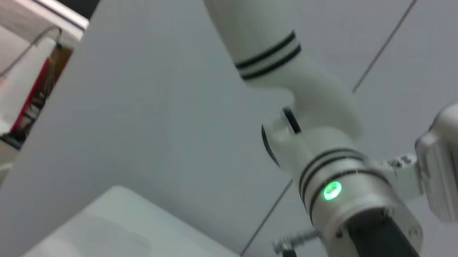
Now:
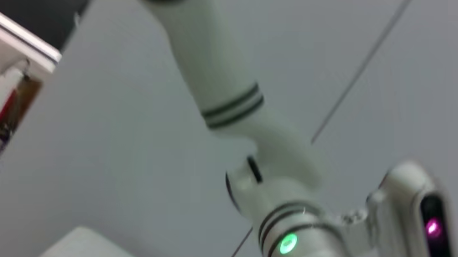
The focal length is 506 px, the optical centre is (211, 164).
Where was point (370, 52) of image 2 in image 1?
out of view
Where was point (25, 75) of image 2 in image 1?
[58, 44]
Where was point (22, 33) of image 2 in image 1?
[52, 3]
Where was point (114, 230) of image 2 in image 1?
[149, 190]
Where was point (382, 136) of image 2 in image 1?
[425, 85]
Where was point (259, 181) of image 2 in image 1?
[297, 131]
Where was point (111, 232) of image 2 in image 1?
[147, 191]
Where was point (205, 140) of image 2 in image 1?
[237, 96]
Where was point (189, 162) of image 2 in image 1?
[222, 120]
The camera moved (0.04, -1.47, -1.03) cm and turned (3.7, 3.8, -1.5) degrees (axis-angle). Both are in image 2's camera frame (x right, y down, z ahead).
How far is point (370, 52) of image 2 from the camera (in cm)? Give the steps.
Match in image 1: out of view, so can't triangulate
Depth by eye ≈ 72.8 cm
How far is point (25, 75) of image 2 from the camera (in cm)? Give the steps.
Match in image 1: (58, 44)
Lens distortion: small
With the camera's turn undone = (58, 44) rotated by (-3.7, -3.8, 1.5) degrees = (26, 71)
Shift in y = 71 − 75 = -4 px, too small to triangulate
Depth by eye ≈ 203.4 cm
